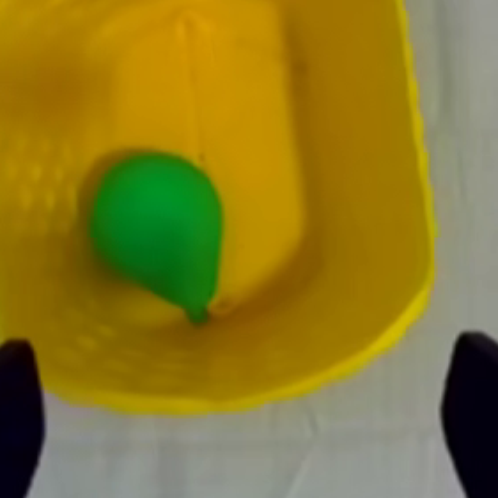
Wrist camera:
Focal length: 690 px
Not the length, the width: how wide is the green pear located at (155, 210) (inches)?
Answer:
The width across the green pear located at (155, 210) works out to 3.1in.
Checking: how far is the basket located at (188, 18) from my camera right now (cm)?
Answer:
The camera sees the basket located at (188, 18) at a depth of 37.7cm.
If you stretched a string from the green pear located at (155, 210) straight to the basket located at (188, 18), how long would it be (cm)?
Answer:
Going straight from the green pear located at (155, 210) to the basket located at (188, 18) covers 11.3cm.
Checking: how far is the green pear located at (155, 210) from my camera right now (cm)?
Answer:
In camera coordinates, the green pear located at (155, 210) has a depth of 35.9cm.
